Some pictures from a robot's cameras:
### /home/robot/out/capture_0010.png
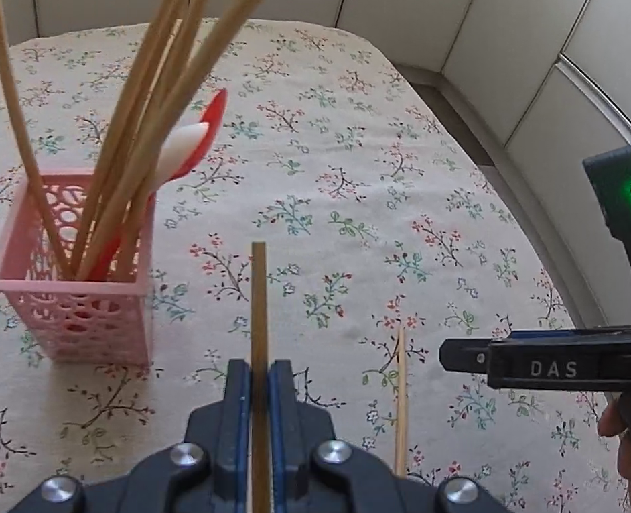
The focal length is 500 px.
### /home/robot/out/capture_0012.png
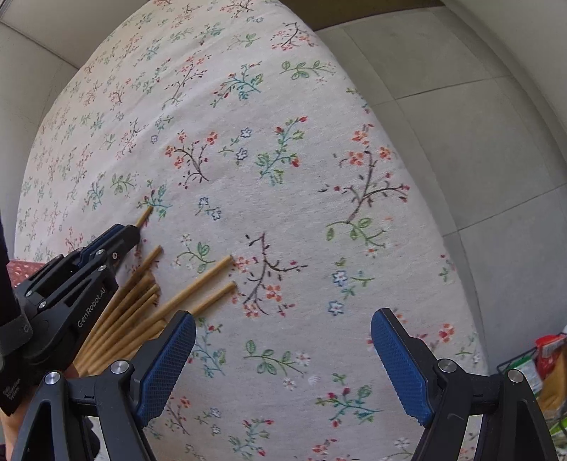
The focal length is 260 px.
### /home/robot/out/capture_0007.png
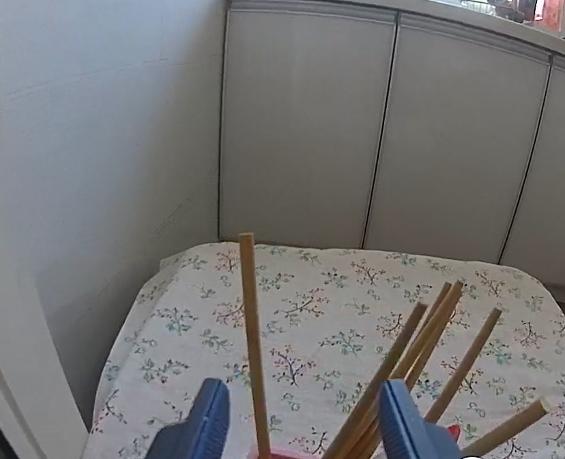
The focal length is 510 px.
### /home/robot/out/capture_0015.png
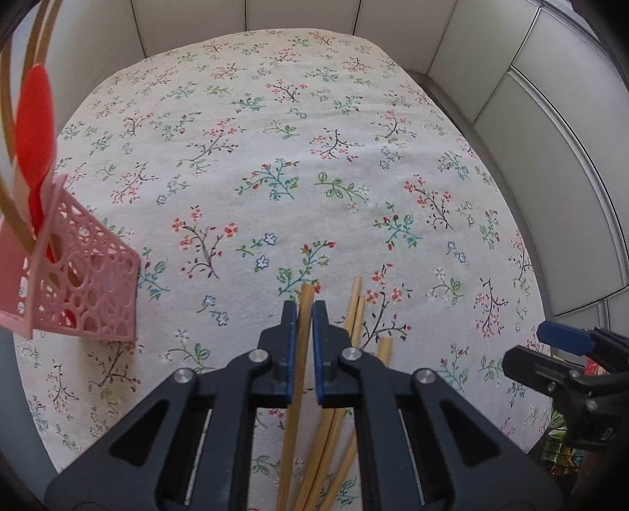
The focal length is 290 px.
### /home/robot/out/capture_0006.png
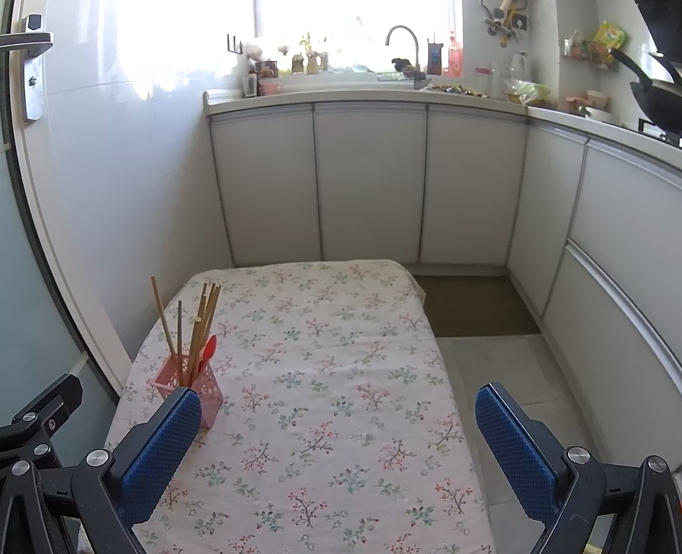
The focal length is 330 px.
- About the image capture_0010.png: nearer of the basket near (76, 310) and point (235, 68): The basket near (76, 310)
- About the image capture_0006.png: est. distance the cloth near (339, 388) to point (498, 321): 33.2 inches
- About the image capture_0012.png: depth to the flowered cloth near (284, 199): 6.7 inches
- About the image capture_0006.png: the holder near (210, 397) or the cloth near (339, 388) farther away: The cloth
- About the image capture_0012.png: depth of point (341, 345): 5.8 inches
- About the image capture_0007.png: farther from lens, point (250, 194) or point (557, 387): Point (250, 194)
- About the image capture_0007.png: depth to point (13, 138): 13.3 inches
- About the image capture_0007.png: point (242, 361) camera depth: 16.9 inches
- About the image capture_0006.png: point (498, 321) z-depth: 44.4 inches
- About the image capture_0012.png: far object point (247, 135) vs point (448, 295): Point (247, 135)
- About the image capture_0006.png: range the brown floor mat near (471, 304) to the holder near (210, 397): 41.6 inches
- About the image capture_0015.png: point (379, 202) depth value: 7.6 inches
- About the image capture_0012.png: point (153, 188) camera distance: 8.2 inches
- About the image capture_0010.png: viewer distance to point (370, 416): 10.2 inches
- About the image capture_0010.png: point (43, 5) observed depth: 27.4 inches
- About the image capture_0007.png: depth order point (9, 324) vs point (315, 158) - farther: Point (315, 158)
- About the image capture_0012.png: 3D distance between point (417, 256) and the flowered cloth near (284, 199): 3.6 inches
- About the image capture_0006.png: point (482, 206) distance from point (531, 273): 12.8 inches
